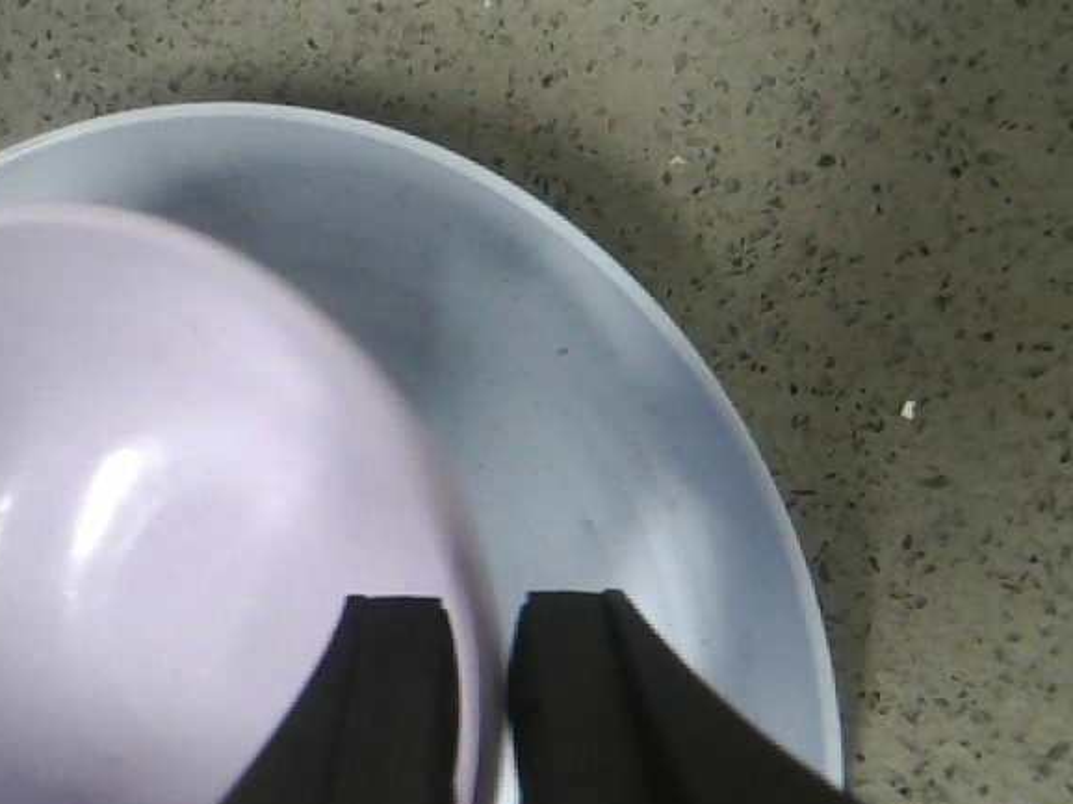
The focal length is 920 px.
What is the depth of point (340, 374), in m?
0.140
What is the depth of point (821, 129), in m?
0.161
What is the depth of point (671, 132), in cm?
16.9
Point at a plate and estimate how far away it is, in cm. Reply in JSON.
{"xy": [609, 468], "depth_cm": 16.2}
